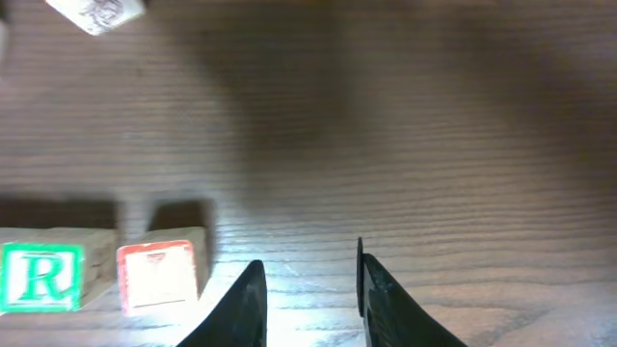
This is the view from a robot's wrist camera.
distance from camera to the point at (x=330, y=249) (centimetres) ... 17
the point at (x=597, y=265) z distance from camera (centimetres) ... 19
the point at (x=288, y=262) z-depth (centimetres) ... 17
